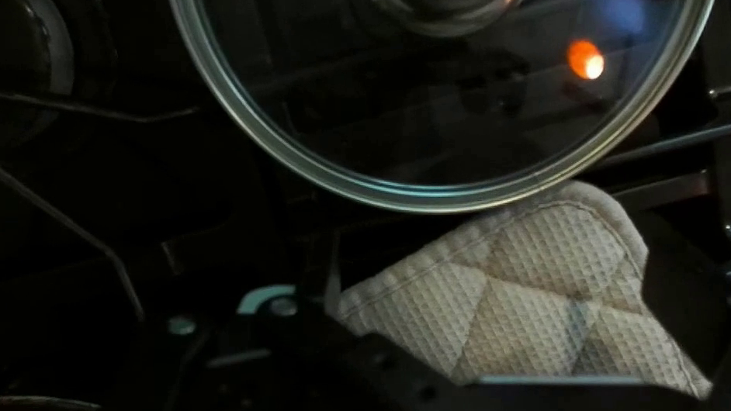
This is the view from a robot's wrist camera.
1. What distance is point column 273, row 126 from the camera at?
About 0.21 meters.
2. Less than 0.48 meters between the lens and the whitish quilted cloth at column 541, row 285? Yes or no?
Yes.
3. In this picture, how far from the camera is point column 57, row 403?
About 0.22 meters.
